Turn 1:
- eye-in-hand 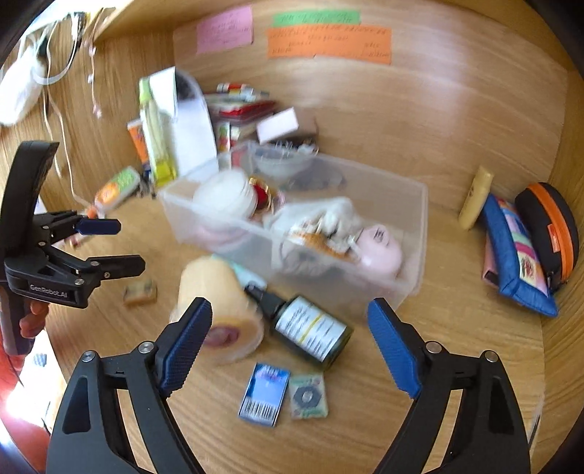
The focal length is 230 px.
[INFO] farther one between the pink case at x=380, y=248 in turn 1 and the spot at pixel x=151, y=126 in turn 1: The spot at pixel x=151, y=126 in turn 1
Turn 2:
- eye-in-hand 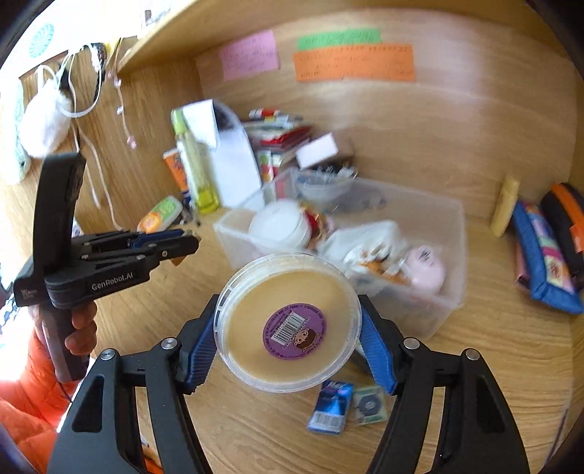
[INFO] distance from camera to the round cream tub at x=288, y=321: 9.3cm
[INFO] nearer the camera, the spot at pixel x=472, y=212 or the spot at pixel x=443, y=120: The spot at pixel x=443, y=120
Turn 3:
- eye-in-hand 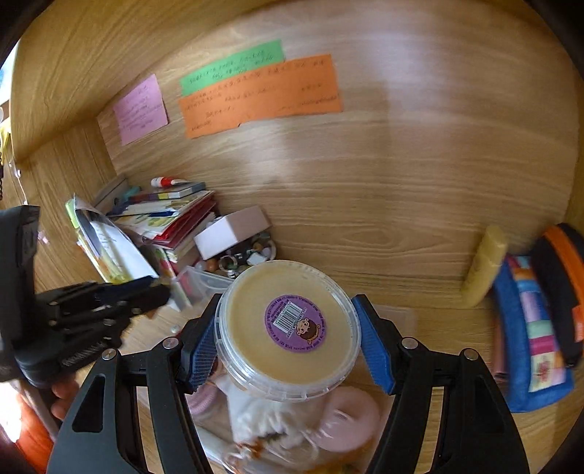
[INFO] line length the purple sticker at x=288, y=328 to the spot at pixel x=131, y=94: 40.1cm
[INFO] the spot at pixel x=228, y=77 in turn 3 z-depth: 19.7cm
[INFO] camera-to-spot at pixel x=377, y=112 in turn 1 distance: 28.6cm
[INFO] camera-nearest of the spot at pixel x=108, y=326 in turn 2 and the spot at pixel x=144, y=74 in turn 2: The spot at pixel x=108, y=326 in turn 2
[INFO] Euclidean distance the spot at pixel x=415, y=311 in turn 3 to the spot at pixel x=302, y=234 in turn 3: 17.7cm
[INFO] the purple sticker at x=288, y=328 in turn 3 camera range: 9.2cm
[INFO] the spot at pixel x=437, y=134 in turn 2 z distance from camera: 26.5cm
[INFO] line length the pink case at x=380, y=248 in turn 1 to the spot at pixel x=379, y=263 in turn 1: 1.4cm
